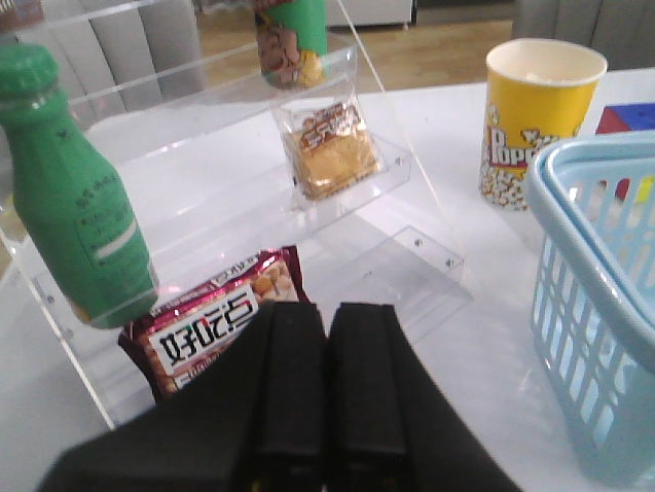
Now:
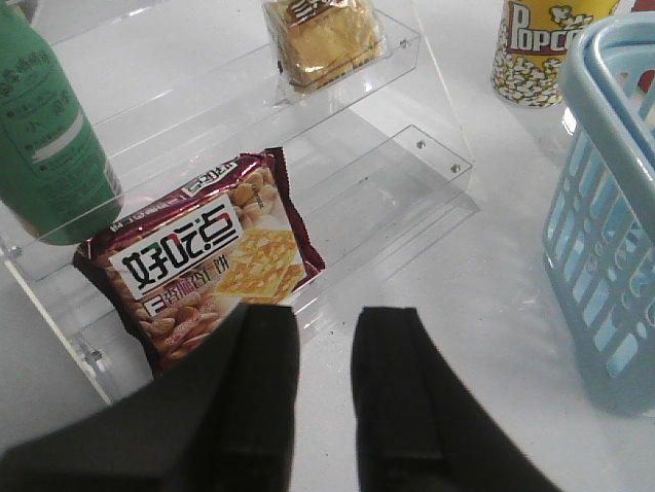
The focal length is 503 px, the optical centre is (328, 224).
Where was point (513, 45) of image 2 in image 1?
[494, 160]
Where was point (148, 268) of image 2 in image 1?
[180, 347]
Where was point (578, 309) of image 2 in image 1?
[565, 386]
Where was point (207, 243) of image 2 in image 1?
[230, 326]
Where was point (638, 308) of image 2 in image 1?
[608, 379]
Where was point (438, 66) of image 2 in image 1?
[432, 176]
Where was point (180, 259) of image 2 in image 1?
[207, 340]
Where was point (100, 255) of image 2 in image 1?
[141, 335]
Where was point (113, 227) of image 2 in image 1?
[153, 313]
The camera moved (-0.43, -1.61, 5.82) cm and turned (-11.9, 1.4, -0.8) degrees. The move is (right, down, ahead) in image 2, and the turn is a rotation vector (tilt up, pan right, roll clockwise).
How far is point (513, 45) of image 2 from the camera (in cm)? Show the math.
Same point in image 1: (494, 160)
Lens distortion: small
Without the rotation = (494, 160) rotated by (11.9, -1.4, 0.8) degrees = (490, 53)
Parallax in x = 490 − 513 = -23 px
Pixels from centre = 490 − 328 = 162 px
Depth = (focal length × move right − pixels from centre × move ahead) ÷ parallax = (503 × (-0.43) − 162 × 5.82) ÷ (-23) = (-216.29 − 942.84) ÷ (-23) = -1159.13 ÷ (-23) = 50.4 cm
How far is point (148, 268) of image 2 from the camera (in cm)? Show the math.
Same point in image 1: (180, 347)
Lens distortion: small
Without the rotation = (180, 347) rotated by (11.9, -1.4, 0.8) degrees = (170, 239)
Parallax in y = 239 − 268 = -29 px
Pixels from centre = 239 − 224 = 15 px
Depth = (focal length × move down − pixels from centre × move ahead) ÷ parallax = (503 × (-1.61) − 15 × 5.82) ÷ (-29) = (-809.83 − 87.3) ÷ (-29) = -897.13 ÷ (-29) = 30.9 cm
